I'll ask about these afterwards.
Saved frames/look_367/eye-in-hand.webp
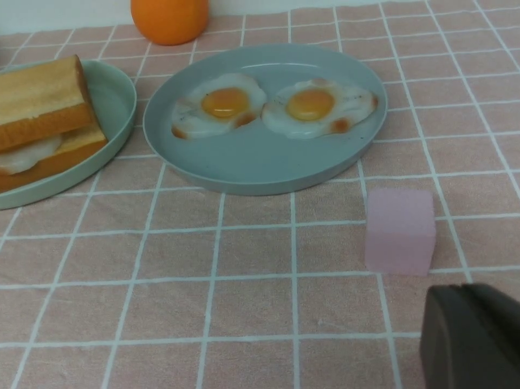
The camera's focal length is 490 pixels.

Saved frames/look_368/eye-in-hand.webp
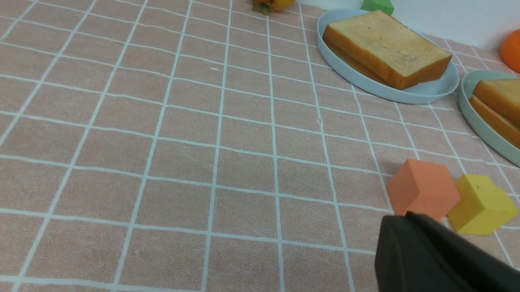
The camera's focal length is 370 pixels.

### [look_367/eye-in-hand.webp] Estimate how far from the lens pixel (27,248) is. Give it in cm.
31.6

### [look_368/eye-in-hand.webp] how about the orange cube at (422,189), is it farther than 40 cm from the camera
no

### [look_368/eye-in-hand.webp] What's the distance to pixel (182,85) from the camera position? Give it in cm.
34.7

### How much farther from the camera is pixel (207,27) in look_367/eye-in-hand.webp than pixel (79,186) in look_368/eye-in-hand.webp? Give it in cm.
28.4

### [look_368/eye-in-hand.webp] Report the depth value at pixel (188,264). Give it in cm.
22.0

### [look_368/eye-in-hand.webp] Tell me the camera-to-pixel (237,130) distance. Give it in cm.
32.2

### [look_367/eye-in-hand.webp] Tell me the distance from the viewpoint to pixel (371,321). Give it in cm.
25.3

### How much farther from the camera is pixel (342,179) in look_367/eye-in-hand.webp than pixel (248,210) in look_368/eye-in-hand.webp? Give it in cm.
7.2

